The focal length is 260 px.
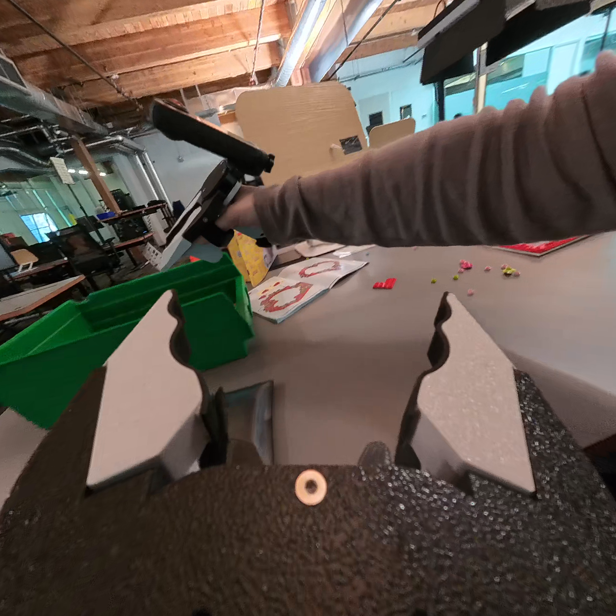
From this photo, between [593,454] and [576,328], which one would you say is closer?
[593,454]

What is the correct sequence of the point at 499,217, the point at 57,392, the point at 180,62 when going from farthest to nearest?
the point at 180,62, the point at 57,392, the point at 499,217

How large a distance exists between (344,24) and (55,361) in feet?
17.74

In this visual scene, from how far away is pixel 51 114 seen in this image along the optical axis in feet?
12.86

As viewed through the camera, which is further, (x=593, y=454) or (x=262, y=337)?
(x=262, y=337)

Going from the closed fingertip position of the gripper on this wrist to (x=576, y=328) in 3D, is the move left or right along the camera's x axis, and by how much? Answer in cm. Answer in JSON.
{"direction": "right", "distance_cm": 26.8}

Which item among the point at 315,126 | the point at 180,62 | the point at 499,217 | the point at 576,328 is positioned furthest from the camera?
the point at 180,62

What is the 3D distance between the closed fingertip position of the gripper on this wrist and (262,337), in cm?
25.0

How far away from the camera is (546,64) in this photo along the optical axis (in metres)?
4.77

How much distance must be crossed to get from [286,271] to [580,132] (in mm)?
481

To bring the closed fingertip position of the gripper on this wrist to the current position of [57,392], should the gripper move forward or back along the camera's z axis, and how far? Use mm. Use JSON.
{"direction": "forward", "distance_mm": 147}

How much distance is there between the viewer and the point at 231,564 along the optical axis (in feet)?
0.13

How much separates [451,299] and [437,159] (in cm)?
18.0

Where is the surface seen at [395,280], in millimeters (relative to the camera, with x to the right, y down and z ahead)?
(148, -46, 438)

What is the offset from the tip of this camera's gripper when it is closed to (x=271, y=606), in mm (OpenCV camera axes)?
(-5, 58, -115)

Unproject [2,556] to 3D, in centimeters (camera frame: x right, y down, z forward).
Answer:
(-5.2, 4.3, 4.4)

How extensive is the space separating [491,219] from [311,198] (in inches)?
6.86

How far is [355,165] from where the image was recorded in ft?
0.88

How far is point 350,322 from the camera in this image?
367mm

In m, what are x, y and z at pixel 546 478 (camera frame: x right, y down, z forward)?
(0.051, 0.036, 0.055)

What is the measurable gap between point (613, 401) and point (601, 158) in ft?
0.57

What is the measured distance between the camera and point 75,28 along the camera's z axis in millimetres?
3110

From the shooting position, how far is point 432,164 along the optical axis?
0.765 feet

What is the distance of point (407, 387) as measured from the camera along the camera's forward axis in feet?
0.81

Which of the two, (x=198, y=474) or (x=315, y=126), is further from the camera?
(x=315, y=126)

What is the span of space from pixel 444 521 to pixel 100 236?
5375 millimetres

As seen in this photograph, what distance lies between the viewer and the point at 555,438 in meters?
0.06
